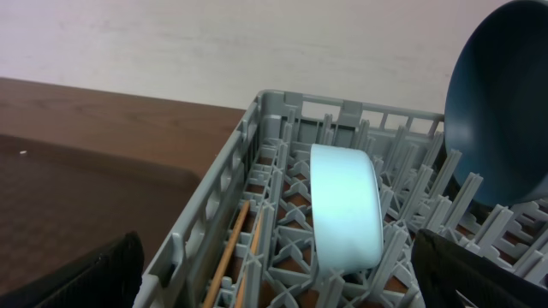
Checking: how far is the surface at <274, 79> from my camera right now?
Roughly 56.8 centimeters.
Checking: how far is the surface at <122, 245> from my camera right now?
Roughly 8.4 centimeters.
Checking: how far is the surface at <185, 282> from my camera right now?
Roughly 19.8 centimeters.
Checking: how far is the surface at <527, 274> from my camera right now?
Roughly 21.6 centimeters.
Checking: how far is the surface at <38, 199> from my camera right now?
Roughly 32.4 centimeters.
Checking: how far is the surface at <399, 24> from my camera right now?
Roughly 49.1 centimeters.
